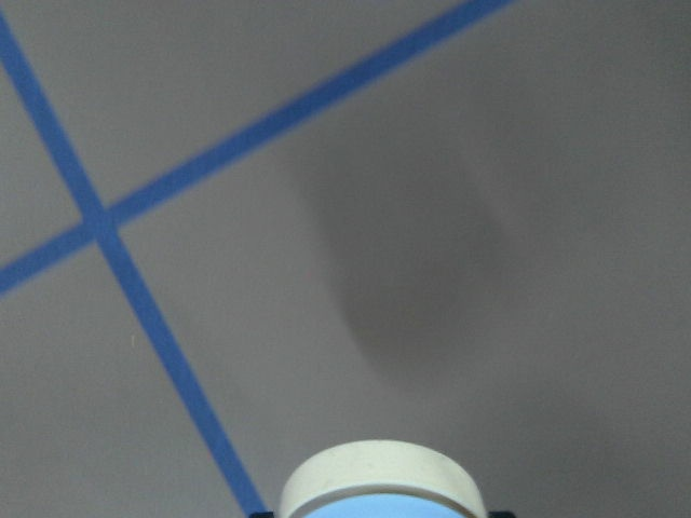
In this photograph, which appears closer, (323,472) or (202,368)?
(323,472)

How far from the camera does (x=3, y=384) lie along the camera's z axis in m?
0.223

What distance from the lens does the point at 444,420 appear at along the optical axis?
231 mm

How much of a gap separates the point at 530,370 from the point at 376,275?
0.276ft

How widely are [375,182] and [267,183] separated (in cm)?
4.8

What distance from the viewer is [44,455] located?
0.742 feet

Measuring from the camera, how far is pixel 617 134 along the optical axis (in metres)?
0.227

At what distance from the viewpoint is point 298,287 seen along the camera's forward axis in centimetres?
22.6

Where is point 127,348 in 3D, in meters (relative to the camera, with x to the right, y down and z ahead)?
(-0.097, 0.039, 0.224)

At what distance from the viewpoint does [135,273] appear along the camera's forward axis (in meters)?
0.222

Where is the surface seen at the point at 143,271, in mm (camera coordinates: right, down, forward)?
(-90, 5, 223)

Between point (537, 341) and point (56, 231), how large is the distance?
221 mm

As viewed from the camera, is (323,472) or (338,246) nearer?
(323,472)

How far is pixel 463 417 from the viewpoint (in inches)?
9.12

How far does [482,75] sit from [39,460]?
265mm

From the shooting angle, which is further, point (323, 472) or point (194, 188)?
point (194, 188)

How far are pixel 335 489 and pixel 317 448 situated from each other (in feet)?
0.366

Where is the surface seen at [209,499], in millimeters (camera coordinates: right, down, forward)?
(-62, 109, 230)

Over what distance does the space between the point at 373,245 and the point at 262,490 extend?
0.124m

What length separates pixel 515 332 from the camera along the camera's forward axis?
0.230 meters

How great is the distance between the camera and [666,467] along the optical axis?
23.6 cm
